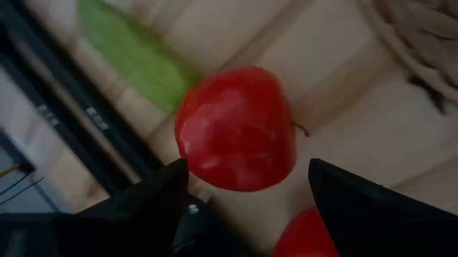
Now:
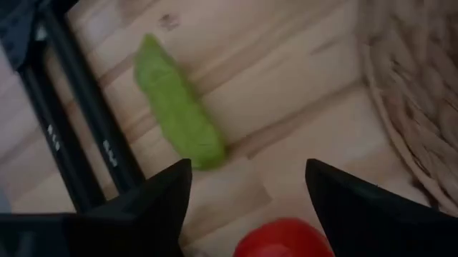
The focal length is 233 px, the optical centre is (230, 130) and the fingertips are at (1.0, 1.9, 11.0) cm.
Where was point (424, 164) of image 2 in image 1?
[420, 53]
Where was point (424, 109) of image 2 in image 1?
out of view
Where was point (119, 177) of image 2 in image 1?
[112, 138]
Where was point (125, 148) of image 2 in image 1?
[110, 109]
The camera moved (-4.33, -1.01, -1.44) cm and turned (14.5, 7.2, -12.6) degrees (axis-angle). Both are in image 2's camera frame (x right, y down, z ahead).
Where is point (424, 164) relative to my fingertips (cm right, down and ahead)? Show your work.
Same point in image 1: (420, 53)
Lens distortion: small
Corrected for the turn = (420, 53) rotated by (-14.5, -7.2, 12.6) degrees = (376, 153)
Parallax in x = 376 − 424 = -48 px
Pixels from centre = 376 − 230 = 146 px
Depth = (focal length × move right − pixels from centre × move ahead) / parallax = (233 × (-4.33) − 146 × (-1.44)) / (-48) = (-1008.89 − (-210.24)) / (-48) = -798.65 / (-48) = 16.6 cm
Right of the camera ≈ 14.0 cm
Down from the camera ≈ 2.5 cm
Offset = (right, down, depth) − fingertips = (14.0, 2.5, 16.6) − (1.0, 1.9, 11.0) = (13.0, 0.6, 5.6) cm
Would closing now pinch that exact spot? no
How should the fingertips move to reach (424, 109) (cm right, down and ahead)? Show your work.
Same point in image 1: out of view, so can't triangulate
Estimated depth ≈ 16.8 cm
Right of the camera ≈ 14.2 cm
Down from the camera ≈ -1.6 cm
Offset = (right, down, depth) − fingertips = (14.2, -1.6, 16.8) − (1.0, 1.9, 11.0) = (13.2, -3.5, 5.8) cm
Would closing now pinch that exact spot? no
